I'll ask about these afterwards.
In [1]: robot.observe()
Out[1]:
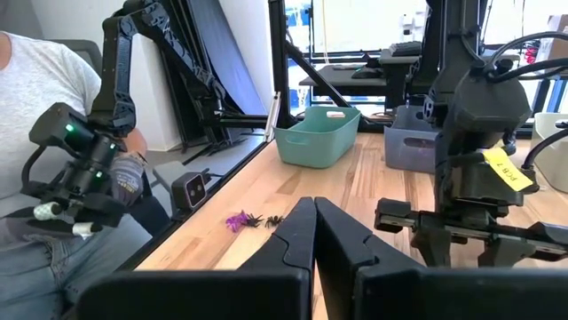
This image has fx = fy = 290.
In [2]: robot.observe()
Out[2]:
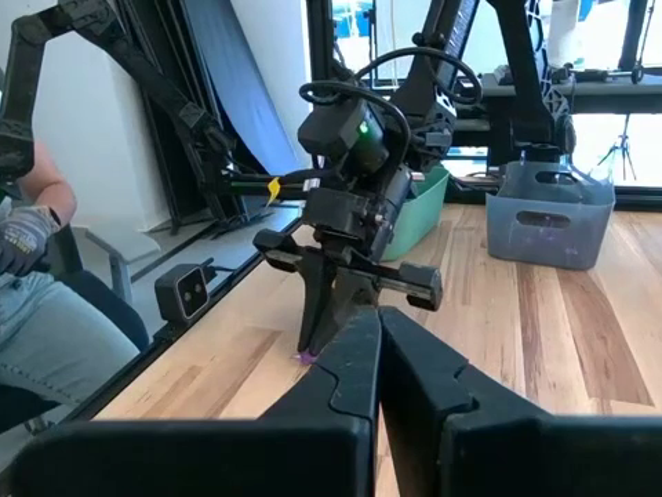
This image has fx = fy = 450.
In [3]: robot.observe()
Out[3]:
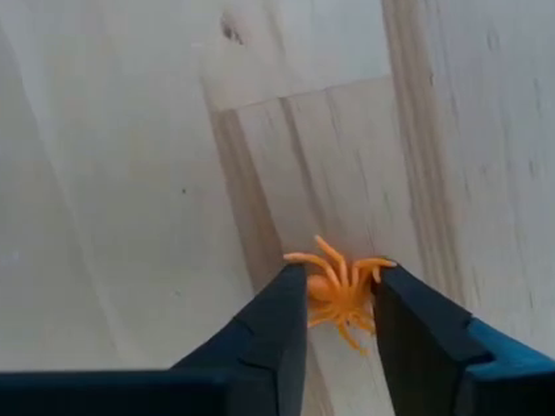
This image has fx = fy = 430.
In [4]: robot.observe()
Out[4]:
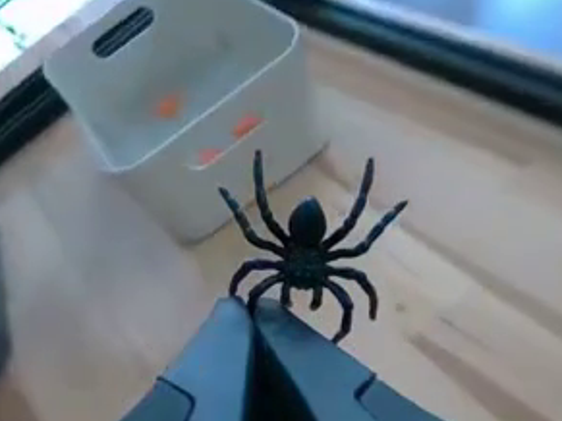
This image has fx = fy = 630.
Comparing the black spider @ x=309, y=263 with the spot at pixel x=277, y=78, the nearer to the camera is the black spider @ x=309, y=263.
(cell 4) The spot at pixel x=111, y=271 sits 411 millimeters from the camera.
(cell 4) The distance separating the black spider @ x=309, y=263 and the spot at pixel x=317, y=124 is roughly 269 millimeters.
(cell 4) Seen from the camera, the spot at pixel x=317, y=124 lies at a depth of 393 millimeters.
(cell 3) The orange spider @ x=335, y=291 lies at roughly 96 millimeters from the camera.
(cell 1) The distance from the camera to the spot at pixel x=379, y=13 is 2791 millimeters.
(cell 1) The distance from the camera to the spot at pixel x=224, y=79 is 3057 millimeters.
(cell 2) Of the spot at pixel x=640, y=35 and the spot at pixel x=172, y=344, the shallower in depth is the spot at pixel x=172, y=344.
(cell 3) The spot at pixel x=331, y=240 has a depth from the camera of 95 millimeters.
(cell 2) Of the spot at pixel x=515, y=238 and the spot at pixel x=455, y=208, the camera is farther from the spot at pixel x=455, y=208.
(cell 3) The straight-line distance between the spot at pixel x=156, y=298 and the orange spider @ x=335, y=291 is 45 millimeters.
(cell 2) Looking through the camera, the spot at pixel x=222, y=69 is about 3066 millimeters away.
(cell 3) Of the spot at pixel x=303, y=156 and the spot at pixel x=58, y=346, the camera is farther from the spot at pixel x=58, y=346.
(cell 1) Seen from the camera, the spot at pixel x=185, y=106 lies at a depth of 3019 millimeters.
